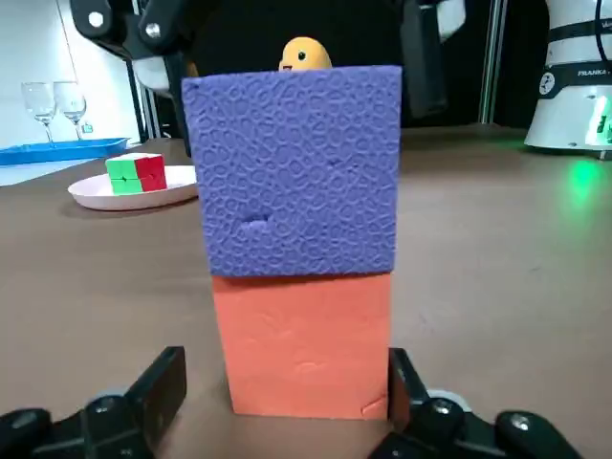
Prompt: Which object, the spot at (27, 283) or the spot at (145, 305), has more distance to the camera?
Response: The spot at (27, 283).

Prompt: ok so the spot at (136, 341) and the spot at (127, 380), which one is further away from the camera in this shot
Response: The spot at (136, 341).

Prompt: camera to the spot at (102, 383) distance pls
[inches]
Response: About 6.5 inches.

Prompt: how far away is the spot at (187, 366) from the spot at (136, 341)
[inches]
Response: About 1.6 inches.

Prompt: how about the spot at (161, 214), is it farther than 7.5 inches from the camera
Response: Yes.

Prompt: Depth estimate for the spot at (187, 366), please. [inches]
Response: About 6.9 inches.

Prompt: I want to know how far the spot at (145, 305) is from the spot at (102, 383). [inches]
Response: About 2.7 inches.

